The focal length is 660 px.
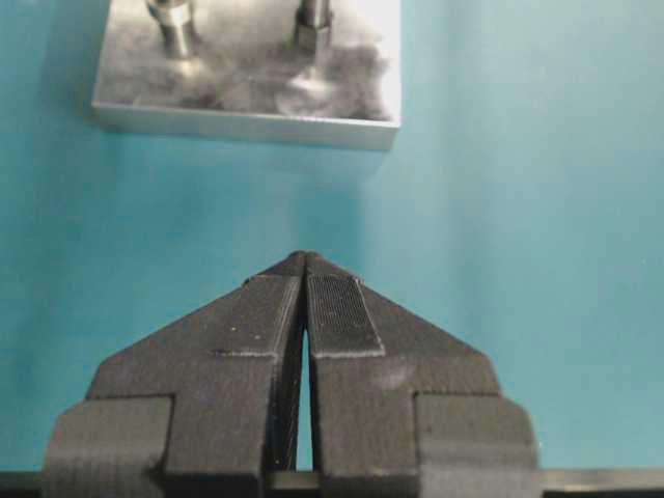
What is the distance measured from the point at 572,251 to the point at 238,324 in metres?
0.26

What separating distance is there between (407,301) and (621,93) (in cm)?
17.2

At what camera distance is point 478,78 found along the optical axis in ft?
1.17

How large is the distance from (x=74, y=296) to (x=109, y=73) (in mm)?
110

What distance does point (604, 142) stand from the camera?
34.5 centimetres

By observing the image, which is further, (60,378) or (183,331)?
(60,378)

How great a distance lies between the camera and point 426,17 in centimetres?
36.9

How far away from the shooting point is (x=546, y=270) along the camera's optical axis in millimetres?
317

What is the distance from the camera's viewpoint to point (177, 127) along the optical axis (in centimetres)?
32.7

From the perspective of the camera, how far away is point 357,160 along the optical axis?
333 millimetres

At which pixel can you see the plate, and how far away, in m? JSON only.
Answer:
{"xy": [240, 120], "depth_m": 0.321}

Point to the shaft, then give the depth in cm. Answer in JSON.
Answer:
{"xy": [312, 22], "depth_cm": 31.4}

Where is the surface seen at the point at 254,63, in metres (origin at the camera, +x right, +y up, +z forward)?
(-0.032, 0.090, 0.328)

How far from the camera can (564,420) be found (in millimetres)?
291

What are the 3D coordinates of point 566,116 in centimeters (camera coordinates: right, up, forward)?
(13.1, 6.8, 35.0)

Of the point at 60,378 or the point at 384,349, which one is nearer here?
the point at 384,349

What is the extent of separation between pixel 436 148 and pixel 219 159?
11.0cm

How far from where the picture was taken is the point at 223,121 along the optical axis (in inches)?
12.69
